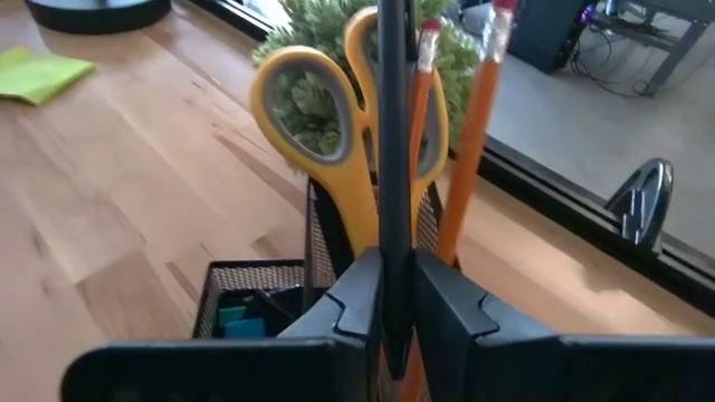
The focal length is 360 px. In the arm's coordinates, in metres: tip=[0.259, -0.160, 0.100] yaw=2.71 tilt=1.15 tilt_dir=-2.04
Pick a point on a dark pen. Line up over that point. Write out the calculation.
Dark pen: pixel (391, 134)
Where the gripper would land: (399, 263)
Error right in the picture ≈ -0.006 m
Error up in the picture ≈ 0.026 m
Picture right, in the arm's axes = (cos(yaw), sin(yaw)) = (cos(2.71), sin(2.71)) = (-0.908, 0.418)
Picture up, in the arm's axes = (-sin(yaw), cos(yaw)) = (-0.418, -0.908)
Move = error right × picture right + error up × picture up = -0.006 × (-0.908, 0.418) + 0.026 × (-0.418, -0.908) = (-0.005, -0.026) m
New position = tip + move = (0.259, -0.160) + (-0.005, -0.026) = (0.254, -0.186) m
Distance to move = √((-0.005)² + (-0.026)²) = 0.026 m
Lined up before the move (within 0.02 m)? 0.026 ≥ 0.02, so no
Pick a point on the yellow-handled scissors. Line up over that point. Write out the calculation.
Yellow-handled scissors: pixel (325, 124)
Where the gripper would land: (399, 263)
Error right in the picture ≈ -0.032 m
Error up in the picture ≈ 0.114 m
Picture right, in the arm's axes = (cos(yaw), sin(yaw)) = (cos(2.71), sin(2.71)) = (-0.908, 0.418)
Picture up, in the arm's axes = (-sin(yaw), cos(yaw)) = (-0.418, -0.908)
Move = error right × picture right + error up × picture up = -0.032 × (-0.908, 0.418) + 0.114 × (-0.418, -0.908) = (-0.019, -0.117) m
New position = tip + move = (0.259, -0.160) + (-0.019, -0.117) = (0.240, -0.277) m
Distance to move = √((-0.019)² + (-0.117)²) = 0.119 m
Lined up before the move (within 0.02 m)? 0.119 ≥ 0.02, so no
